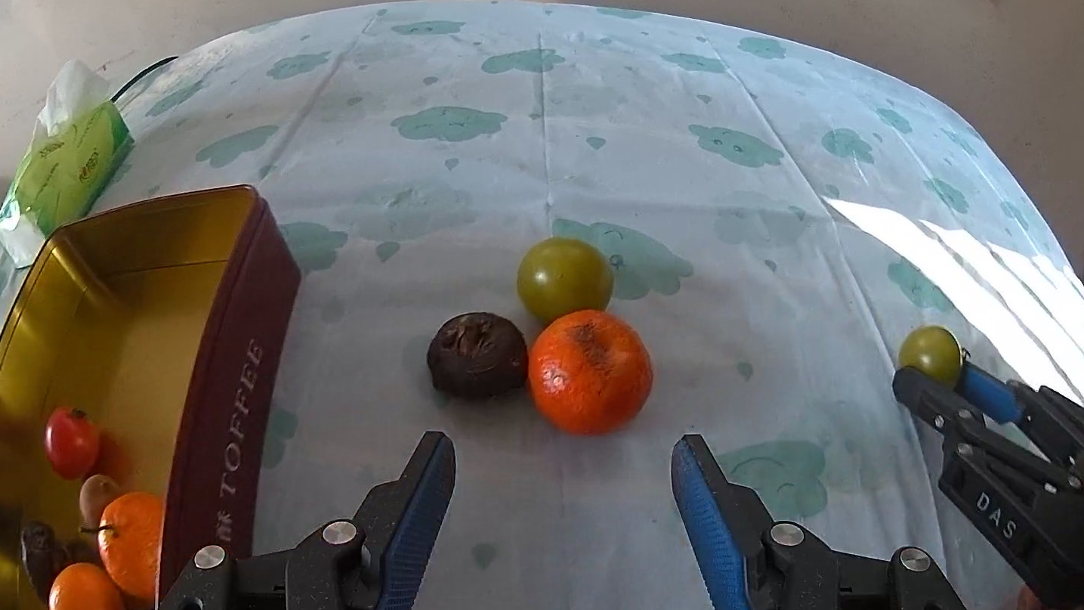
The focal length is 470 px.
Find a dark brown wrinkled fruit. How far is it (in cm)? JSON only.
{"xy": [477, 356], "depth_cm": 15.7}
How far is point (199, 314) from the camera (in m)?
0.175
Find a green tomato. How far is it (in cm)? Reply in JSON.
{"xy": [560, 274], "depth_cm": 16.7}
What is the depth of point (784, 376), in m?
0.186
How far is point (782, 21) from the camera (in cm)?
55.9
